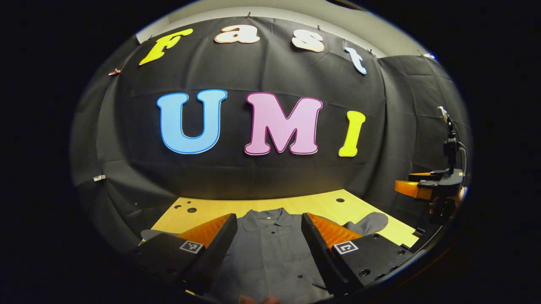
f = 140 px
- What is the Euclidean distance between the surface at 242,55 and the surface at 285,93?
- Roughly 297 millimeters
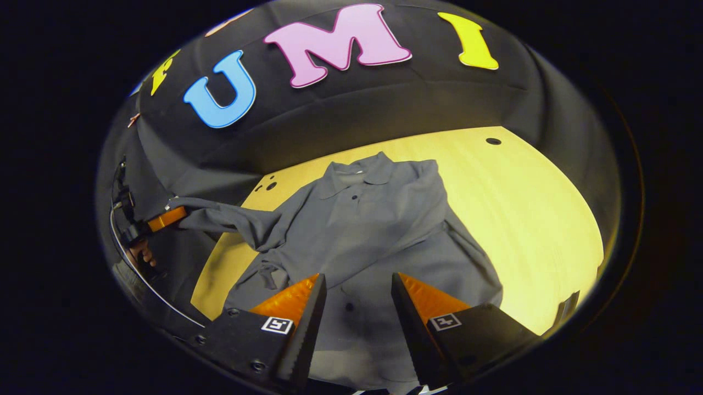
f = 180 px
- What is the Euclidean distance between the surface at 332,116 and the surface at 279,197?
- Roughly 359 millimeters
